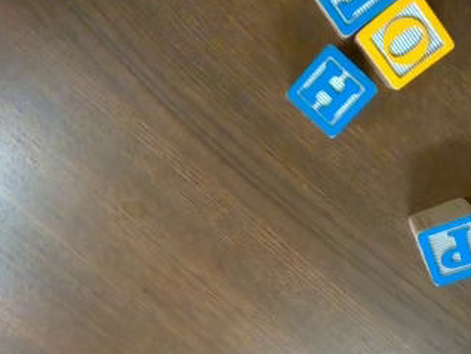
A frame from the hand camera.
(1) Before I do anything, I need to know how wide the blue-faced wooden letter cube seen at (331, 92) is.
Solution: 3.0 cm.
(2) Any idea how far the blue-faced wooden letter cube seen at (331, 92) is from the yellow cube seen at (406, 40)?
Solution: 3.8 cm.
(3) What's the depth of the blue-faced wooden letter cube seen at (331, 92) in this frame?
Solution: 21.6 cm.
